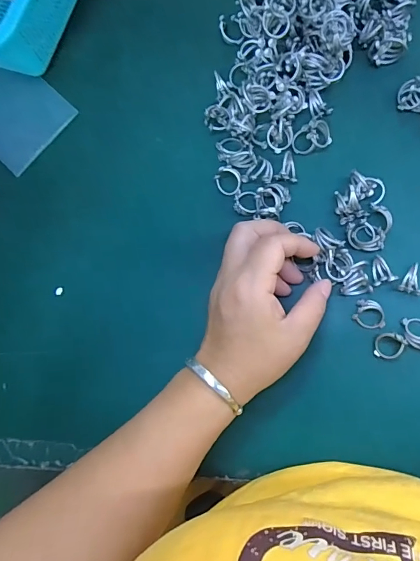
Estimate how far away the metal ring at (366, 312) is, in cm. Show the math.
Endpoints: (351, 316), (384, 316)
Physical span ≈ 2.4 cm
Span in pixels = 384 - 351 = 33 px
Focal length ≈ 400 px
Distance = focal length * physical span / span in pixels = 400 * 2.4 / 33 = 29.1 cm
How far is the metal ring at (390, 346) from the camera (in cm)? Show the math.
Endpoints: (373, 345), (408, 345)
Physical span ≈ 2.5 cm
Span in pixels = 408 - 373 = 35 px
Distance = focal length * physical span / span in pixels = 400 * 2.5 / 35 = 28.6 cm
